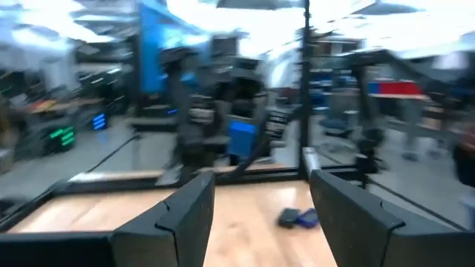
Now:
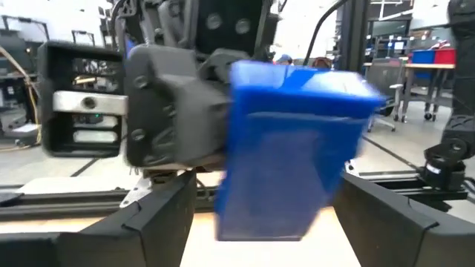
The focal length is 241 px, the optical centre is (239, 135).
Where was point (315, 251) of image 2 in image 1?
[290, 198]
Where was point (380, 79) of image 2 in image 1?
[338, 106]
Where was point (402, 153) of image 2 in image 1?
hidden
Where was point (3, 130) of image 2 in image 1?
out of view
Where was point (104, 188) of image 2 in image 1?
[138, 175]
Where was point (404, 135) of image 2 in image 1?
hidden
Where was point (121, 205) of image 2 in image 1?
[159, 181]
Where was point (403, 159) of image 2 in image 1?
hidden
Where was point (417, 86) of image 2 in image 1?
hidden
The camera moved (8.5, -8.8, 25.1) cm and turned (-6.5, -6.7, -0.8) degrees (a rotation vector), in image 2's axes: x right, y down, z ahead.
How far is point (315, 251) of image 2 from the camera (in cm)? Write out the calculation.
Match in image 1: (290, 198)
Lens distortion: small
Without the rotation = (290, 198) rotated by (6.5, 6.7, 0.8) degrees = (318, 172)
Parallax in y = 172 - 251 = -79 px
Pixels from centre = 172 - 135 = 37 px
Depth = (focal length × move down - pixels from centre × move ahead) / parallax = (241 × (-8.8) - 37 × 25.1) / (-79) = (-2120.8 - 928.7) / (-79) = -3049.5 / (-79) = 38.6 cm
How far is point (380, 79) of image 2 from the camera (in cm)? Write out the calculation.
Match in image 1: (338, 106)
Lens distortion: small
Without the rotation = (338, 106) rotated by (6.5, 6.7, 0.8) degrees = (376, 77)
Parallax in x = 376 - 380 = -4 px, too small to triangulate
Depth by eye ≈ 374.6 cm
